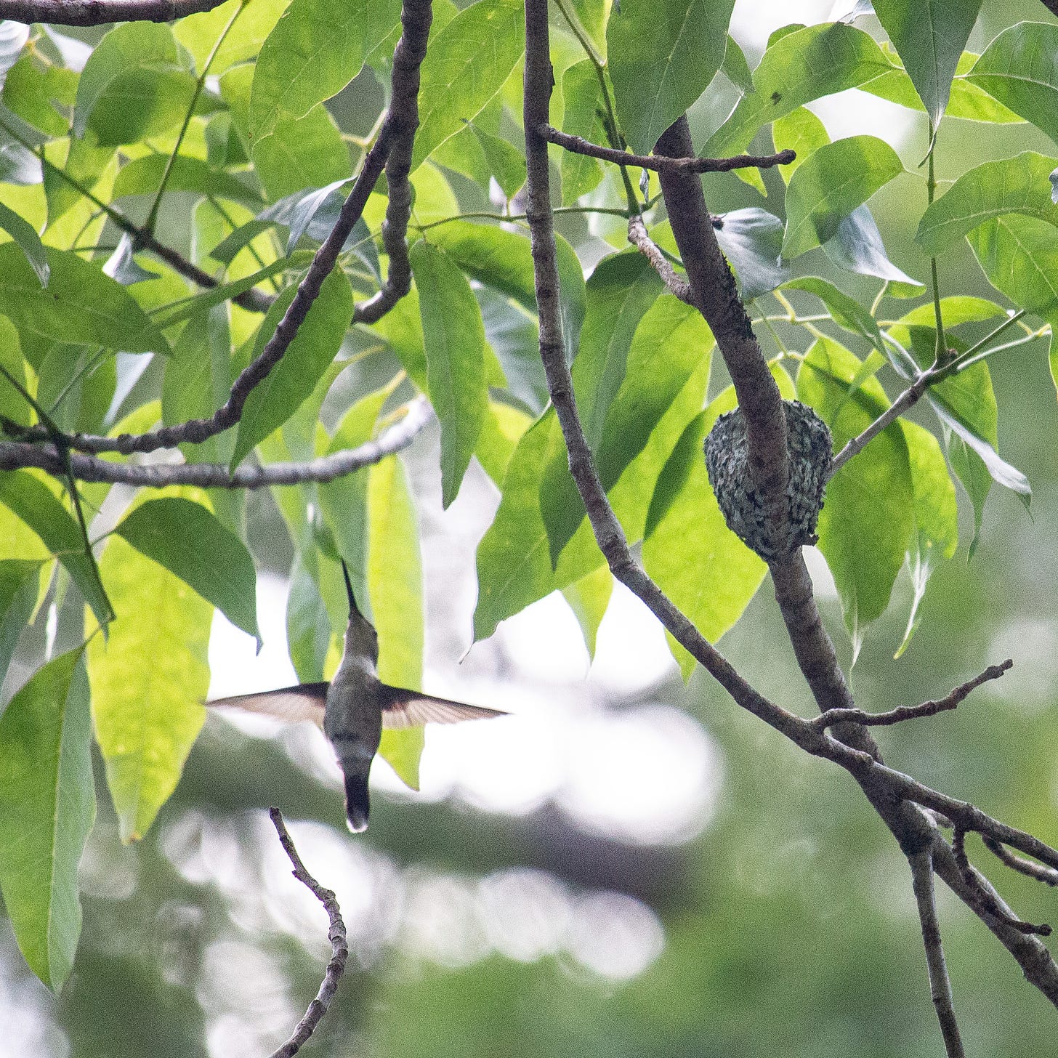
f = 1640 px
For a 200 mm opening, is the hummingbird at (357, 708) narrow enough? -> yes
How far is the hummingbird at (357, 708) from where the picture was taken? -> roughly 564 mm
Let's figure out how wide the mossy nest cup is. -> roughly 46 mm
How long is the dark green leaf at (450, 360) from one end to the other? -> roughly 76 mm
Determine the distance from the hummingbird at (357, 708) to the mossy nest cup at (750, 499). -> roughly 173 mm
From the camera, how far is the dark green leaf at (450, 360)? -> roughly 506 mm
